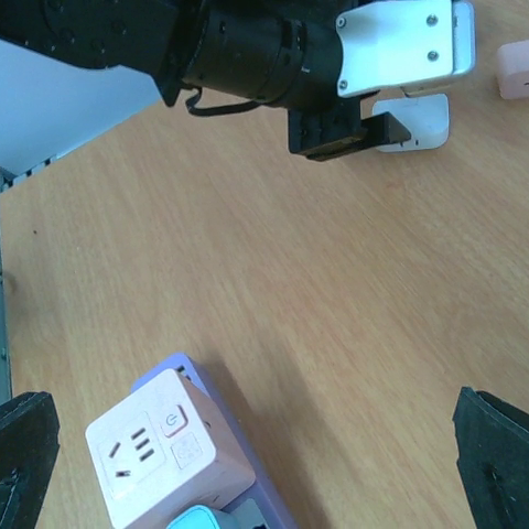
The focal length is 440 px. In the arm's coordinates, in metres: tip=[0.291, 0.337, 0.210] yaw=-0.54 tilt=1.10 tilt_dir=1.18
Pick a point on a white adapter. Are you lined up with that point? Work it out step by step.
White adapter: at (168, 456)
Going straight down, the gripper lands at: (351, 512)
Error right in the image ~ -0.076 m
Error up in the image ~ 0.016 m
Image right, in the arm's axes = (cos(yaw), sin(yaw)) = (cos(-0.54), sin(-0.54)) = (0.858, -0.514)
Image up, in the arm's axes = (-sin(yaw), cos(yaw)) = (0.514, 0.858)
Move = error right * image right + error up * image up = -0.076 * (0.858, -0.514) + 0.016 * (0.514, 0.858) = (-0.057, 0.053) m
New position = tip + move = (0.291, 0.337) + (-0.057, 0.053) = (0.234, 0.390) m
Distance to move = sqrt((-0.057)**2 + 0.053**2) = 0.078 m
Lined up (within 0.02 m)? 0.078 >= 0.02, so no
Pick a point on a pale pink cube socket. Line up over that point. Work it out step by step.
Pale pink cube socket: at (527, 63)
Going straight down, the gripper lands at: (351, 512)
Error right in the image ~ 0.189 m
Error up in the image ~ 0.316 m
Image right, in the arm's axes = (cos(yaw), sin(yaw)) = (cos(-0.54), sin(-0.54)) = (0.858, -0.514)
Image up, in the arm's axes = (-sin(yaw), cos(yaw)) = (0.514, 0.858)
Move = error right * image right + error up * image up = 0.189 * (0.858, -0.514) + 0.316 * (0.514, 0.858) = (0.325, 0.174) m
New position = tip + move = (0.291, 0.337) + (0.325, 0.174) = (0.616, 0.511) m
Distance to move = sqrt(0.325**2 + 0.174**2) = 0.369 m
Lined up to begin with (within 0.02 m)? 0.369 >= 0.02, so no
